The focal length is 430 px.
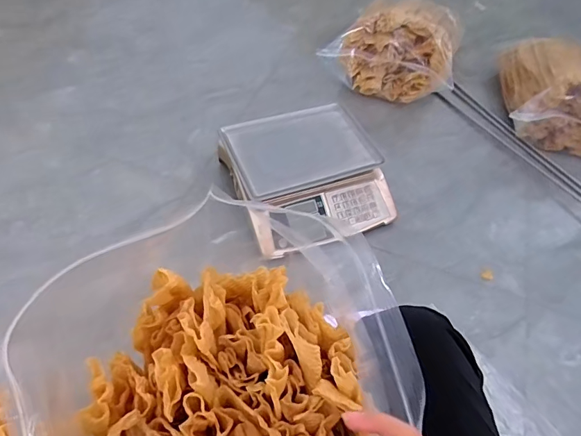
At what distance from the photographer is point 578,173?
121.7cm

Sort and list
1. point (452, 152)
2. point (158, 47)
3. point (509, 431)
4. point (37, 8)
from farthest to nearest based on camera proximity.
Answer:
point (37, 8) → point (158, 47) → point (452, 152) → point (509, 431)

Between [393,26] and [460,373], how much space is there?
998 millimetres

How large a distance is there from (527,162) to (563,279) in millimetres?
359

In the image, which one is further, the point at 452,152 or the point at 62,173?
the point at 452,152

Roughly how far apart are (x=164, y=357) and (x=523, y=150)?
1.161 meters

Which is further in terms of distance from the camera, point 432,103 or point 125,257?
point 432,103

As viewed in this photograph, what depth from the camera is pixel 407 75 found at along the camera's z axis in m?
1.224

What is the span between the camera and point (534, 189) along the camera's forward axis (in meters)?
1.137

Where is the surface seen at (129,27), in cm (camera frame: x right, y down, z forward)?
(-52.8, -62.4, 140.0)

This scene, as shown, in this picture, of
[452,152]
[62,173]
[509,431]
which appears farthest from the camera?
[452,152]

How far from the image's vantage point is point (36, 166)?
1.016 m

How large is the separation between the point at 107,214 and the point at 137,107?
15.05 inches

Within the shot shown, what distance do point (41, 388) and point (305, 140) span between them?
73.7cm

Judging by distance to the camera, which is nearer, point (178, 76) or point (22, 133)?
point (22, 133)

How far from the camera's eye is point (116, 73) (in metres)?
1.256

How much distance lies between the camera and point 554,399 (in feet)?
2.590

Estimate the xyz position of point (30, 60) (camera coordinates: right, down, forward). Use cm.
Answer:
(-76.4, -46.5, 125.7)

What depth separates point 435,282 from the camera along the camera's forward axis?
34.56 inches

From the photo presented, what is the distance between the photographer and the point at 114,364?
41.6 cm

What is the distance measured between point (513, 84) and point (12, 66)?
1.484 metres

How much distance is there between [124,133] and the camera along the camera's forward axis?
1.091m

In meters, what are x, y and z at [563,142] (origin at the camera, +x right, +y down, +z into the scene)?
(0.784, -0.217, 1.230)
